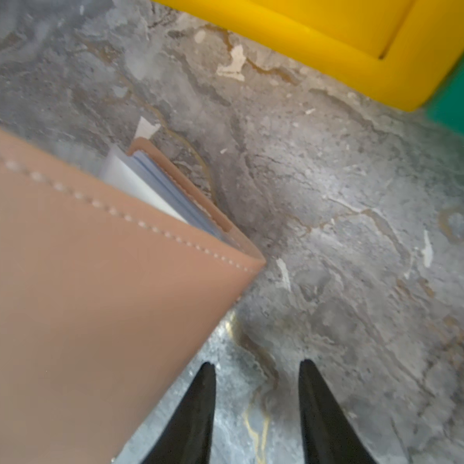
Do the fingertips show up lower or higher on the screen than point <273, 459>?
In the photo, the fingertips appear higher than point <273, 459>.

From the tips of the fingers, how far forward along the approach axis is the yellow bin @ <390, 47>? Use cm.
1.5cm or so.

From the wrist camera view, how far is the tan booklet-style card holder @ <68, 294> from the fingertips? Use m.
approx 0.071m

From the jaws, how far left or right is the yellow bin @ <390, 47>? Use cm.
3.3cm to the right to line up with the yellow bin @ <390, 47>.

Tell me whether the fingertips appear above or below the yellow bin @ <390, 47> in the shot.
In the shot, the fingertips are below the yellow bin @ <390, 47>.

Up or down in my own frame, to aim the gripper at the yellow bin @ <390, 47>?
To aim directly at the yellow bin @ <390, 47>, the end effector must shift, in its own frame, up.

